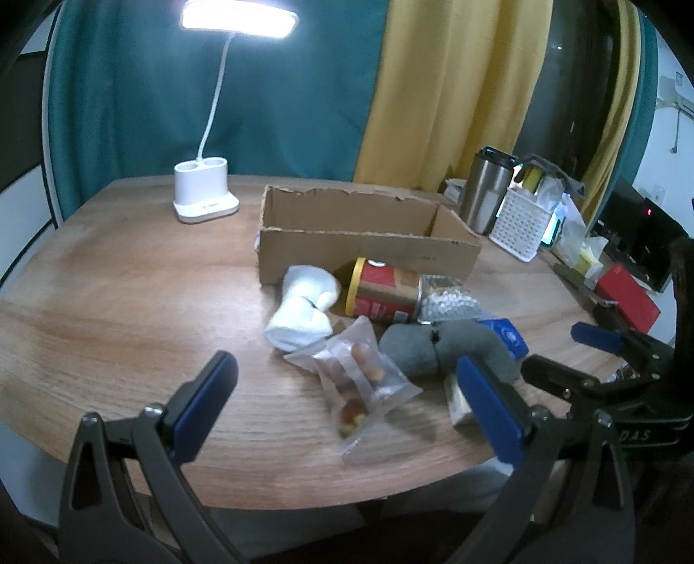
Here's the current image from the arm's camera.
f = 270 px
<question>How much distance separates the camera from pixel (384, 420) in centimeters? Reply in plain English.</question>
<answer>Depth: 17.9 cm.</answer>
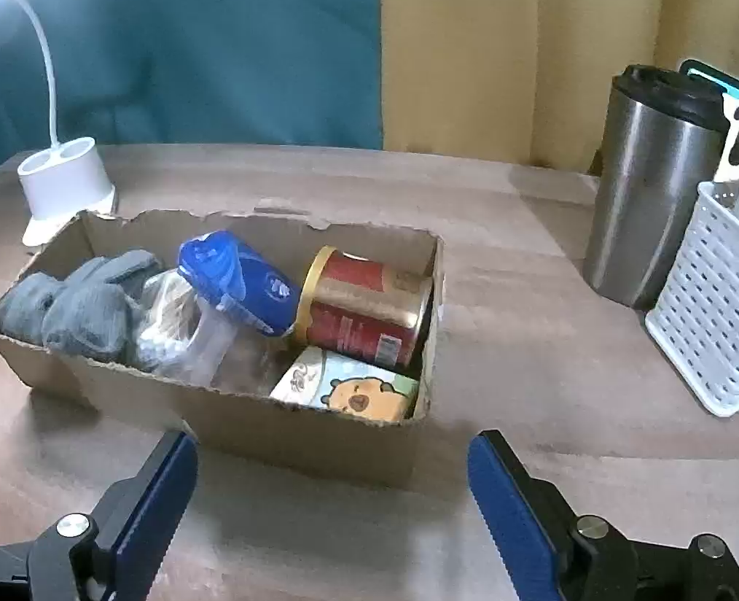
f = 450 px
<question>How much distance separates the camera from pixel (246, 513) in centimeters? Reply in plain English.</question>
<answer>Depth: 19.4 cm.</answer>
